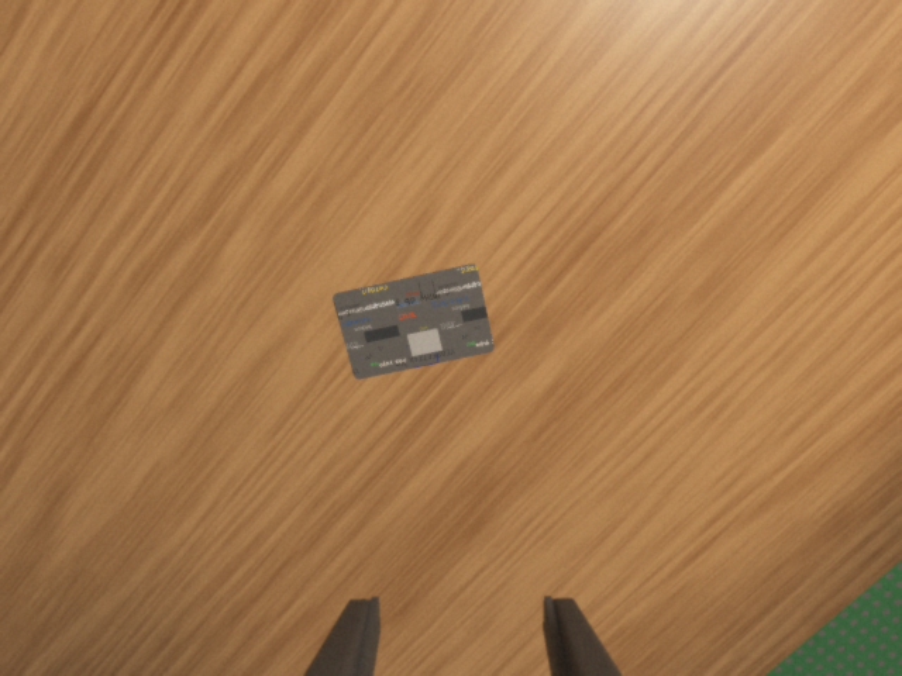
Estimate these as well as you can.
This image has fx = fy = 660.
1. What is the distance that the fingertips are from the spot at pixel (300, 586)?
The gap is 37.1 cm.
2. Quick check: fingertips to the card, along the approach axis, how far?
Around 28.8 cm forward.
3. Test item: indicate whether the card is located left or right of the gripper.
Pretty sure it's left.
4. Determine the left-right offset of the spot at pixel (678, 347) from the fingertips.
Maybe 13.0 cm to the right.
